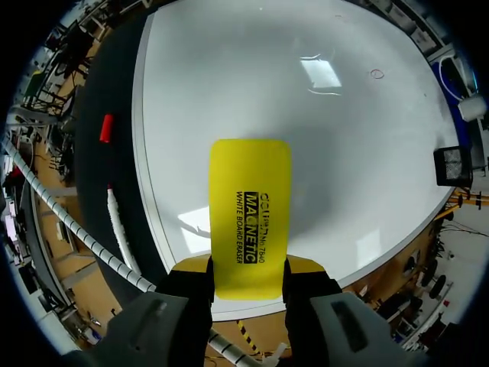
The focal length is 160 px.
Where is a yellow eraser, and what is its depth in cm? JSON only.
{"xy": [250, 170], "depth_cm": 8.5}
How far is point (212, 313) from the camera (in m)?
0.15
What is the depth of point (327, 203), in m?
0.15
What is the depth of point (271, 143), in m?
0.09
